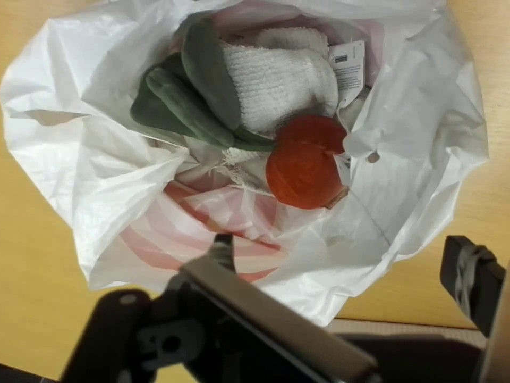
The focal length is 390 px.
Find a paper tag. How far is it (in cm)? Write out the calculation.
Location: (347, 53)
Endpoints: (347, 43), (347, 105)
Size in the image = 105 - 43 = 62 px
Real size: about 4.7 cm
Distance = focal length * real size / size in the image = 390 * 4.7 / 62 = 29.6 cm
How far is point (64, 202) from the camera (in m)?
0.363
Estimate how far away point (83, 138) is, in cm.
32.8
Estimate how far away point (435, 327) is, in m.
0.491
